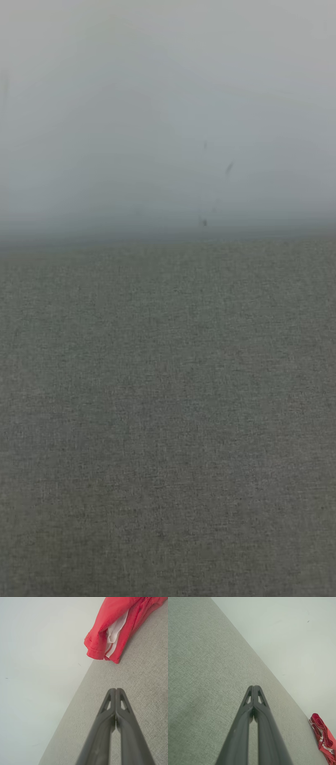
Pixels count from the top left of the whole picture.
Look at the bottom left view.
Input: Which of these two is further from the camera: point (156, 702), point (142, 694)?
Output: point (142, 694)
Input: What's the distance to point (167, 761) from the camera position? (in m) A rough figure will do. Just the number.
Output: 0.13
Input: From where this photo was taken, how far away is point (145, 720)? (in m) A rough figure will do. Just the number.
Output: 0.17
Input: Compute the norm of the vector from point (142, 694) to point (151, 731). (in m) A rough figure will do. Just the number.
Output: 0.06
